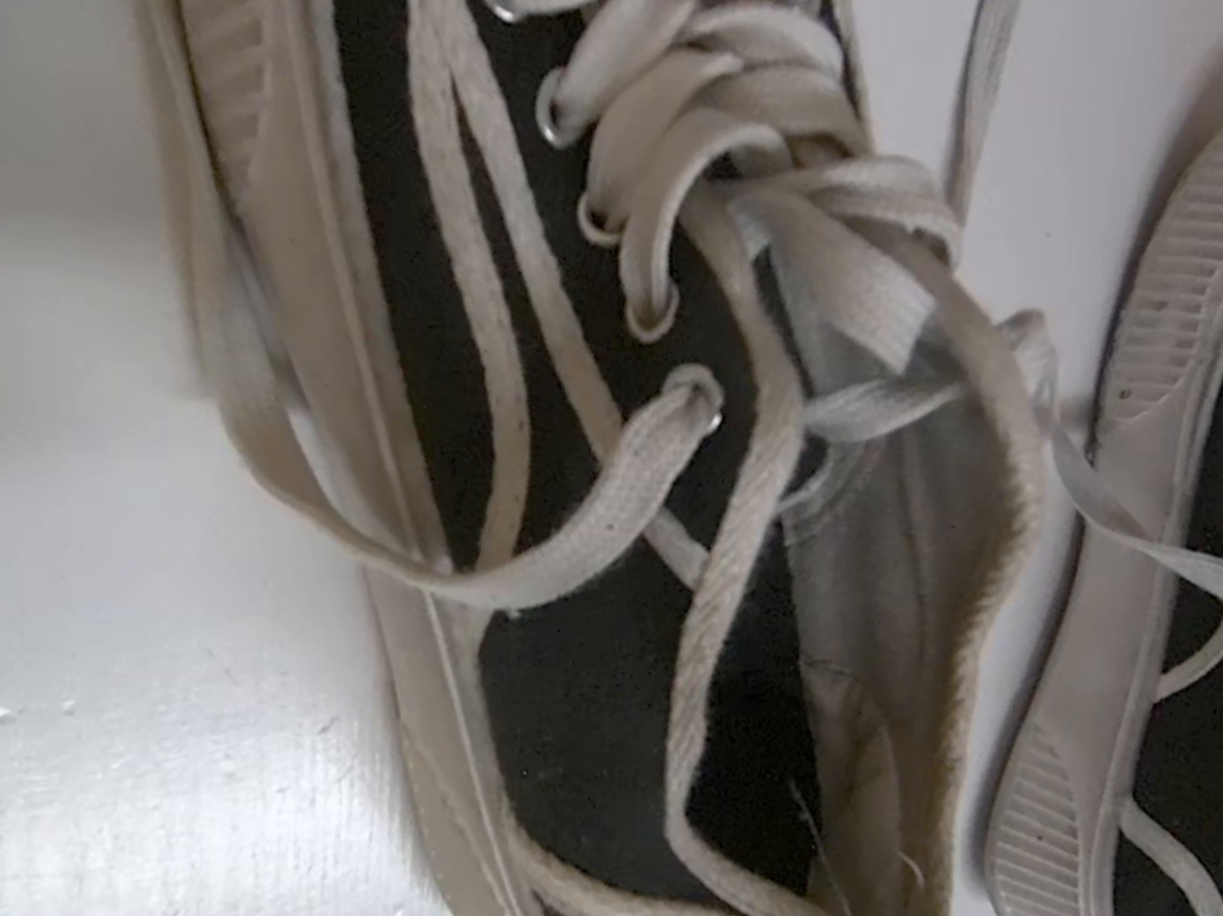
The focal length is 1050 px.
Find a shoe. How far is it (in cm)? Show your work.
Position in the image: (610, 332)
Endpoints: (199, 347), (1023, 332)
Size in the image = √((1023 − 199)² + (347 − 332)²) = 824 px
Real size ≈ 11.5 cm
Distance = focal length × real size ÷ size in the image = 1050 × 11.5 ÷ 824 = 14.7 cm
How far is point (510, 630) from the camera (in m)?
0.14
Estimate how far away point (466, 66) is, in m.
0.12
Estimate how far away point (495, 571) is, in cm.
13.3
